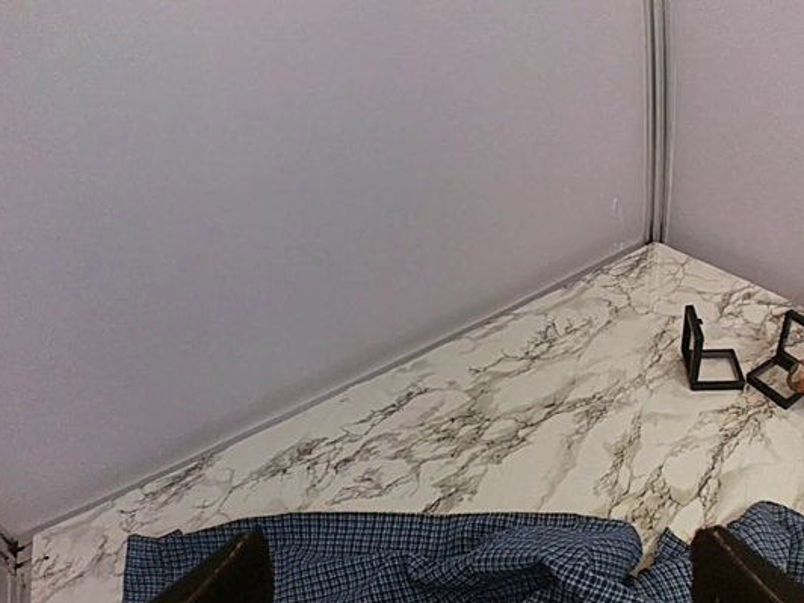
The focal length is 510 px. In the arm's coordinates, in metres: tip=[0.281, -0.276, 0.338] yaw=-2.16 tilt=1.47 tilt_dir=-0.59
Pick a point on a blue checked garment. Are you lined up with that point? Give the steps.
Blue checked garment: at (363, 581)
Going straight down, the gripper lands: below the picture
Error right in the picture ≈ -0.124 m
Error up in the picture ≈ 0.157 m
Picture right, in the arm's axes = (cos(yaw), sin(yaw)) = (cos(-2.16), sin(-2.16)) = (-0.556, -0.831)
Picture up, in the arm's axes = (-sin(yaw), cos(yaw)) = (0.831, -0.556)
Move = error right × picture right + error up × picture up = -0.124 × (-0.556, -0.831) + 0.157 × (0.831, -0.556) = (0.199, 0.016) m
Goal = tip + move = (0.281, -0.276) + (0.199, 0.016) = (0.480, -0.260) m
Distance to move = √(0.199² + 0.016²) = 0.200 m
Lined up (within 0.02 m)? 0.200 ≥ 0.02, so no
